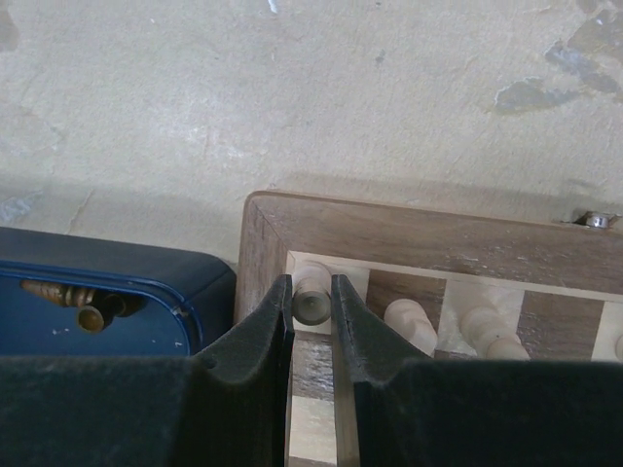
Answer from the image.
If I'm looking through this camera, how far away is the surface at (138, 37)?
192 mm
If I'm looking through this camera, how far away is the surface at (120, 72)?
195 mm
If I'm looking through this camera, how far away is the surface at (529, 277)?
163 mm
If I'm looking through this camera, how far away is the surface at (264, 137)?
192 mm
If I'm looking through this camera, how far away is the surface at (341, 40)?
182 mm
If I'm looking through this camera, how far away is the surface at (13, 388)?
33 mm
